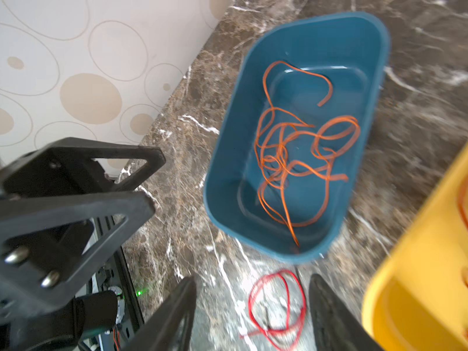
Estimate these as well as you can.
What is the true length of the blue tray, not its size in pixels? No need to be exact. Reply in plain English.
close to 24 centimetres

